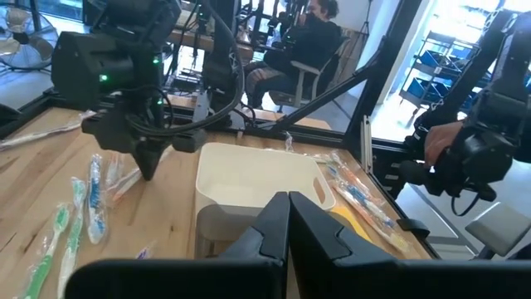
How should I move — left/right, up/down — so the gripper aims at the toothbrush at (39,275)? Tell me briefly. Shift 10.1 inches to the left and 6.6 inches down.
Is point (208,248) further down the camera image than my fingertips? Yes.
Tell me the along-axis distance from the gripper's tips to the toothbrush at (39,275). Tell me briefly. 5.0 inches forward.
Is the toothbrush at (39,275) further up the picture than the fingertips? No.
